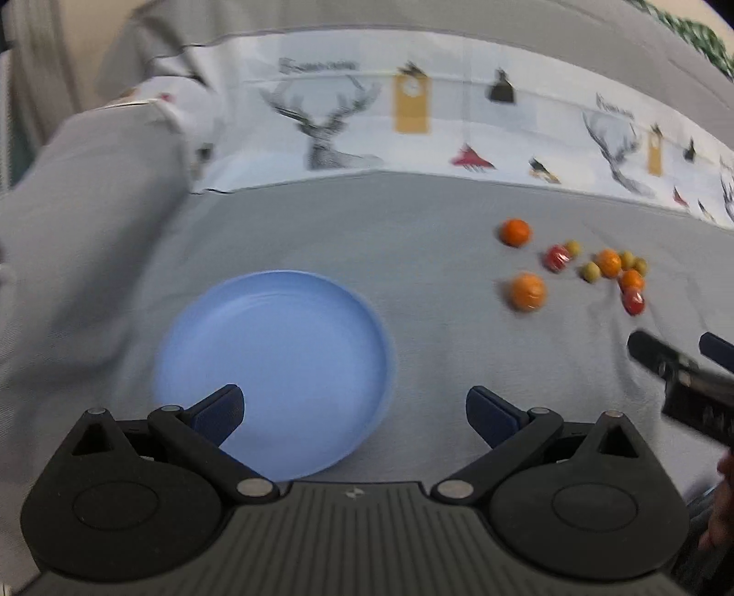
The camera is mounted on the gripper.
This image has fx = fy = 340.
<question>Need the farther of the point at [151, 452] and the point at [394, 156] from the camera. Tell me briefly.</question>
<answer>The point at [394, 156] is further.</answer>
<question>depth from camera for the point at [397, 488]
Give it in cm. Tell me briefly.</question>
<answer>It's 6.1 centimetres away.</answer>
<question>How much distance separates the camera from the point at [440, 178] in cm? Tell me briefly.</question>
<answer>Around 49.0 centimetres.</answer>
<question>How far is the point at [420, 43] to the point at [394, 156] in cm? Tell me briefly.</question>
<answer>It comes to 21.5 centimetres.</answer>
